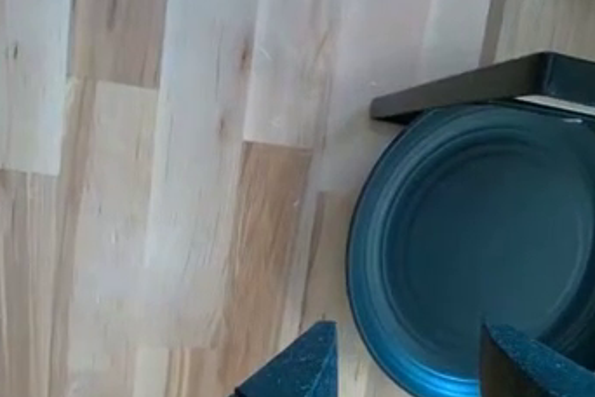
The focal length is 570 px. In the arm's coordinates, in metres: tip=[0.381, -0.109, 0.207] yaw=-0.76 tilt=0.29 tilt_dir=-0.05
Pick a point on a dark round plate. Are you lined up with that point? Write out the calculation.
Dark round plate: pixel (503, 251)
Where the gripper would land: (293, 218)
Error right in the image ≈ 0.129 m
Error up in the image ≈ -0.024 m
Image right, in the arm's axes = (cos(yaw), sin(yaw)) = (cos(-0.76), sin(-0.76)) = (0.725, -0.689)
Image up, in the arm's axes = (-sin(yaw), cos(yaw)) = (0.689, 0.725)
Move = error right * image right + error up * image up = 0.129 * (0.725, -0.689) + (-0.024) * (0.689, 0.725) = (0.077, -0.106) m
Goal = tip + move = (0.381, -0.109) + (0.077, -0.106) = (0.458, -0.215) m
Distance to move = sqrt(0.077^2 + (-0.106)^2) = 0.131 m
Lined up (within 0.02 m)? 0.131 >= 0.02, so no
